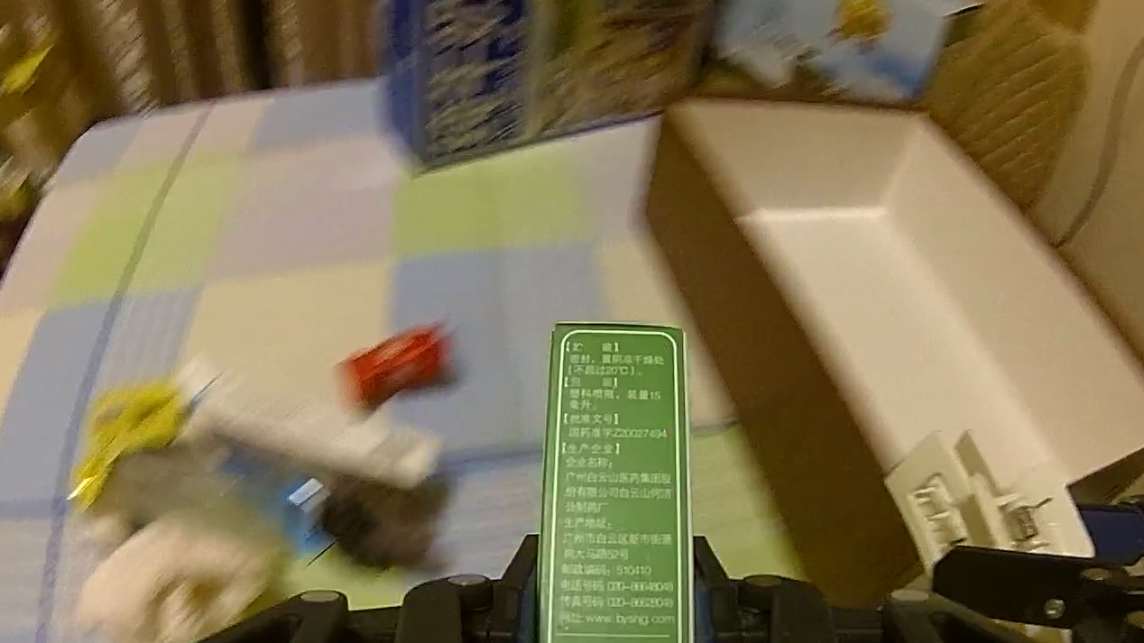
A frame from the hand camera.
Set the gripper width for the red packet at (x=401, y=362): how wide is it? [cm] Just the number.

3.4

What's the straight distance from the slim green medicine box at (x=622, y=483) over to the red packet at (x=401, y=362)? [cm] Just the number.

26.6

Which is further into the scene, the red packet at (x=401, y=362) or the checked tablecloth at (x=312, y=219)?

checked tablecloth

